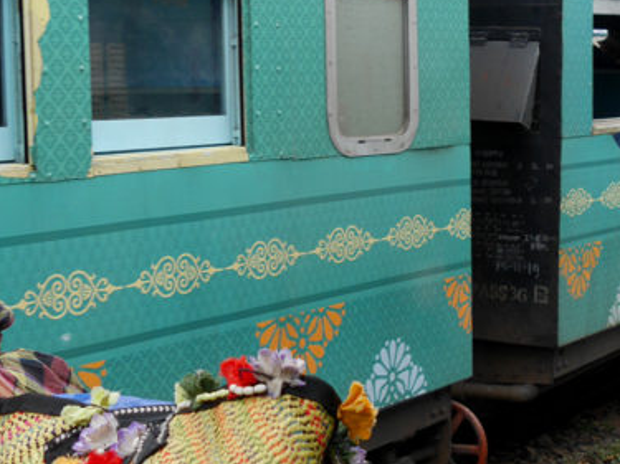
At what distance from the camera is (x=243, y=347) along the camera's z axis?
4229 millimetres

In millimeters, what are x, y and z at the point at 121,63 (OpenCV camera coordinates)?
(-541, -488, 3832)

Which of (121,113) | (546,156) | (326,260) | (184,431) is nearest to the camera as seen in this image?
(184,431)

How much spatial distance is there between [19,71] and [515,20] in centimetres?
299

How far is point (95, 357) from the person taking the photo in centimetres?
370

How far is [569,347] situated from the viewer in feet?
20.5

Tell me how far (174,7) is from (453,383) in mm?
2182

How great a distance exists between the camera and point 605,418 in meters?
7.37

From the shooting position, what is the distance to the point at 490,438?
6959mm

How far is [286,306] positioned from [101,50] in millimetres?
1109

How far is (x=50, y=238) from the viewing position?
3.57 meters

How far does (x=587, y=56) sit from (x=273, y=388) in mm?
4875

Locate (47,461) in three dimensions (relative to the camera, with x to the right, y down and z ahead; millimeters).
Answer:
(-302, 265, 1551)

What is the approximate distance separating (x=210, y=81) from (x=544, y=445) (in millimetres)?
3453

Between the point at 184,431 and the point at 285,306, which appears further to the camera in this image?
the point at 285,306

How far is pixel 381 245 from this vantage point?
4.85 meters

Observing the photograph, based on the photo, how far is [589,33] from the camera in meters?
6.05

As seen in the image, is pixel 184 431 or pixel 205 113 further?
pixel 205 113

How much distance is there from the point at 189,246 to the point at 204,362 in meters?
0.36

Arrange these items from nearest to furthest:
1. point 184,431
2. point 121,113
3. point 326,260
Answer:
1. point 184,431
2. point 121,113
3. point 326,260

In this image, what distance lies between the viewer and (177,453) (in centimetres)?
145

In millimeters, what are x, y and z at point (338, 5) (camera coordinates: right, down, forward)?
(100, -799, 4621)

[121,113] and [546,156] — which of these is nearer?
[121,113]
